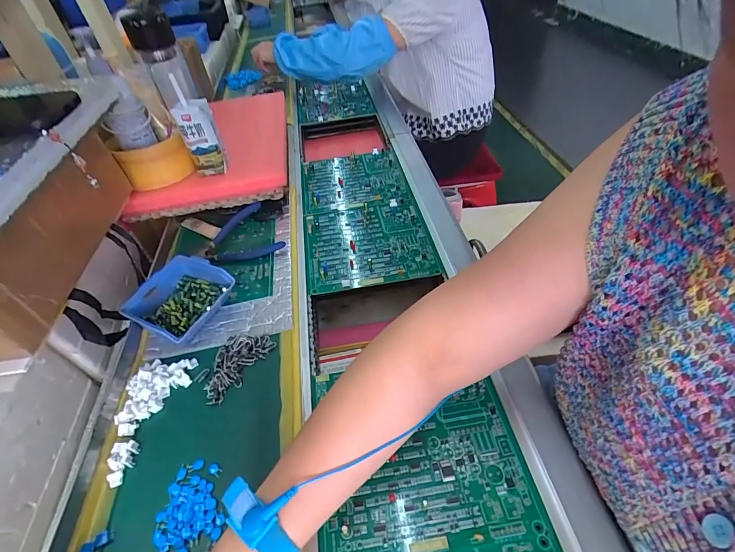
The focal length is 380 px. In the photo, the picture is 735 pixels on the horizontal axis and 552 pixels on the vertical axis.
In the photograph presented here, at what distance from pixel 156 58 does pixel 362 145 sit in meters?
0.51

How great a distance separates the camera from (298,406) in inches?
15.36

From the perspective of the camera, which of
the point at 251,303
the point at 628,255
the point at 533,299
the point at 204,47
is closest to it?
the point at 628,255

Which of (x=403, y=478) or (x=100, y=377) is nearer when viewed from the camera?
(x=403, y=478)

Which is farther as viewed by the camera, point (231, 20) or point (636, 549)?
point (231, 20)

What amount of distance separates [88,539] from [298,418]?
0.20 m

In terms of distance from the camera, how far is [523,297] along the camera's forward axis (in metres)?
0.28

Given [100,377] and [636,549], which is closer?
[636,549]

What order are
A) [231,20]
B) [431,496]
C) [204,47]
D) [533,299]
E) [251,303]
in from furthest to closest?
[231,20] → [204,47] → [251,303] → [431,496] → [533,299]

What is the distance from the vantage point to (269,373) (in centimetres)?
42.6

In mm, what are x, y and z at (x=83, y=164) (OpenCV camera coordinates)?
(-289, -113, 388)

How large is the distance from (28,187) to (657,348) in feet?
1.61

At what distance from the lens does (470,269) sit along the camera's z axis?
318 millimetres

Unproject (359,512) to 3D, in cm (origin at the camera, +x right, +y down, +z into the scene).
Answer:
(-0.7, 20.4, 33.0)

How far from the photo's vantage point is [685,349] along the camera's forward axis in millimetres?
210

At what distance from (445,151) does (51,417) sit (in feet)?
3.23

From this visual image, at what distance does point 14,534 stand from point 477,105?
1154 mm

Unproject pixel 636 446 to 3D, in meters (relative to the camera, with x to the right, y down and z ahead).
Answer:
(0.174, 0.111, 0.247)

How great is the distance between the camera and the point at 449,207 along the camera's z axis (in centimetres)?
75.6

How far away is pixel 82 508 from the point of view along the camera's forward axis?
0.34 meters

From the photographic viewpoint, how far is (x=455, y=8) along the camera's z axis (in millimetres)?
860

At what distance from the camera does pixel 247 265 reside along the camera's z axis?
54.2 centimetres

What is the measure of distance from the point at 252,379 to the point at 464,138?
89.6 cm
